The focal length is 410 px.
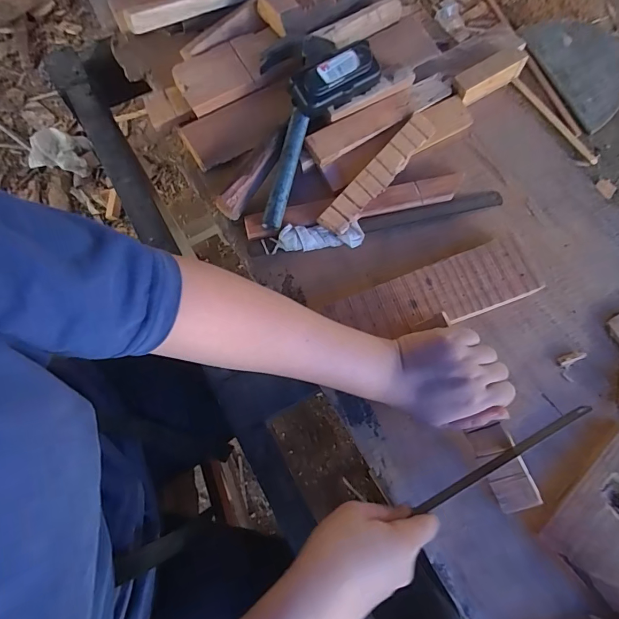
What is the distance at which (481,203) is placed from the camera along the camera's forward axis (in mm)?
488

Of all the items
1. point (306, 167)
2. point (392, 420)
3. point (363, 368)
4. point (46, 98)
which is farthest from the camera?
point (46, 98)

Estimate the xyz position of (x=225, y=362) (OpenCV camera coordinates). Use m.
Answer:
(-0.068, 0.043, 0.328)

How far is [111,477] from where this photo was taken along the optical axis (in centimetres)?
35.5

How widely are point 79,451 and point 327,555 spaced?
0.187 meters

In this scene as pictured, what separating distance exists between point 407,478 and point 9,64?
205.5 centimetres

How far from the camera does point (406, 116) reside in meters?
0.496

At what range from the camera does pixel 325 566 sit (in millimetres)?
292

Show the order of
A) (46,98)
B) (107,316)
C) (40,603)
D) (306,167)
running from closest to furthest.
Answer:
(40,603)
(107,316)
(306,167)
(46,98)

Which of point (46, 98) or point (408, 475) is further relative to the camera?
point (46, 98)

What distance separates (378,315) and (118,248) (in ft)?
0.829

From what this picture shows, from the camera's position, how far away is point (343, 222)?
1.500 feet

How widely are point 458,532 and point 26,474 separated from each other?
34.7 centimetres

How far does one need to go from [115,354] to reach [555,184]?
51.9 cm

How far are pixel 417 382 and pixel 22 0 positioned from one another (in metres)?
2.192

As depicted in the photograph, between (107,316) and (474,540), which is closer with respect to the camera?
(107,316)

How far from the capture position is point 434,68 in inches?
20.69

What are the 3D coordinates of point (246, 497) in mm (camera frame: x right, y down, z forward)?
(-158, 469, 1015)

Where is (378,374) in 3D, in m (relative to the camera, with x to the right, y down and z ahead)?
(0.061, 0.058, 0.360)

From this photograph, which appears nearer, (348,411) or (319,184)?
(348,411)

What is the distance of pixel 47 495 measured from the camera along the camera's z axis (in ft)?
0.642

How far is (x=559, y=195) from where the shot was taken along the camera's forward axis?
1.619 feet

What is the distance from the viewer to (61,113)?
1504mm
